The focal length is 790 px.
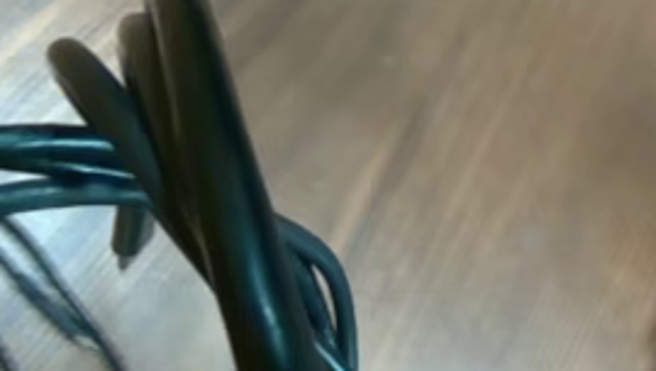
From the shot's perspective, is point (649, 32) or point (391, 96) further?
point (649, 32)

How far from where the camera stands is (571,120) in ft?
1.437

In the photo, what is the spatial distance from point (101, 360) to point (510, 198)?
0.712ft

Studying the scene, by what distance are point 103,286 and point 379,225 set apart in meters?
0.131

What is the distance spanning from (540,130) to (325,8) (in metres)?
0.134

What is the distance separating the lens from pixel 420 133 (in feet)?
1.329

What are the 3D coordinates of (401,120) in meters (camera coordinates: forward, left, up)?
(0.403, -0.038, 0.033)

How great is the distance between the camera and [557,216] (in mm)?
422

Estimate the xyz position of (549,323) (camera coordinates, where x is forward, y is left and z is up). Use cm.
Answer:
(40.9, -11.6, -7.2)

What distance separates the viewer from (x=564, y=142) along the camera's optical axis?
1.421 feet

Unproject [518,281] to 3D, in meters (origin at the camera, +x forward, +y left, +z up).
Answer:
(0.408, -0.099, -0.050)

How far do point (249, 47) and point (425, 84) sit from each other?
93 mm

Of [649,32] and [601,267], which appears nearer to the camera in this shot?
[601,267]

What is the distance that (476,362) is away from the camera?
1.284 feet

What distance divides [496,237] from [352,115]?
0.098 m

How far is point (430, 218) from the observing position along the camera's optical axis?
0.398 m

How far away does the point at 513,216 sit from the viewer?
41.4 centimetres

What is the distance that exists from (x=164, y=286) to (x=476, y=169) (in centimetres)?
16.9

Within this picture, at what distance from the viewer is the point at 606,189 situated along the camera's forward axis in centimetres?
43.7

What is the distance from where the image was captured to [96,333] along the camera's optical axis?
0.338 m
